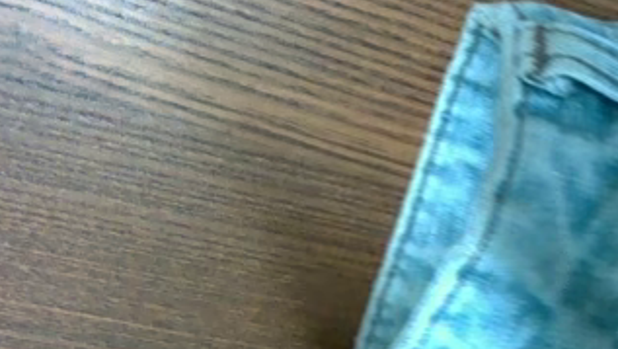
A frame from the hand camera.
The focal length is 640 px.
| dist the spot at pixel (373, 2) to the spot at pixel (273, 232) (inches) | 2.3 |
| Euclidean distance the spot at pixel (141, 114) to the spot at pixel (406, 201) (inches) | 2.5 |
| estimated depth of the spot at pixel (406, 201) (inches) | 6.0 |
